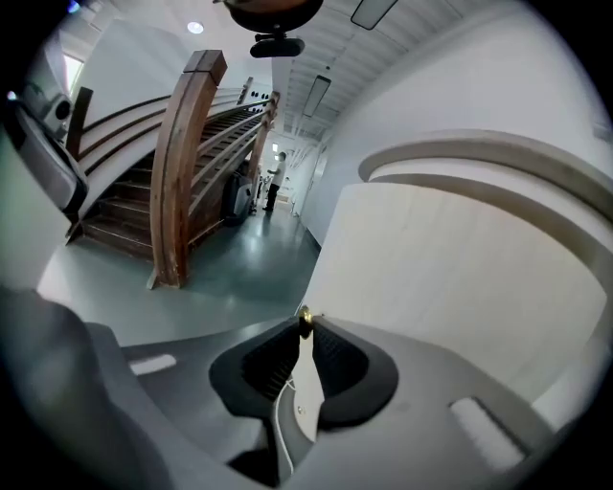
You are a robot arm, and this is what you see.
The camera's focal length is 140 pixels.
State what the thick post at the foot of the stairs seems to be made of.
The post seems to be made of brown wood.

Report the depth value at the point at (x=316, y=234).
Roughly 2.17 m.

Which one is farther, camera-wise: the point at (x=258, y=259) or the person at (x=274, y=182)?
The person at (x=274, y=182).

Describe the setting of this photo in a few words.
An indoor hallway

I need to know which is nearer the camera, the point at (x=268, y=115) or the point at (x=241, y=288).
The point at (x=241, y=288).

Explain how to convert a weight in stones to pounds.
Multiply the number of stones by 14 to get pounds.

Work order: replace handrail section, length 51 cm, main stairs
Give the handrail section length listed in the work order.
51 cm

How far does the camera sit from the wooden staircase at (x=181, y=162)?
Roughly 0.50 m.

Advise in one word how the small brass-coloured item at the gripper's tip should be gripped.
Gently

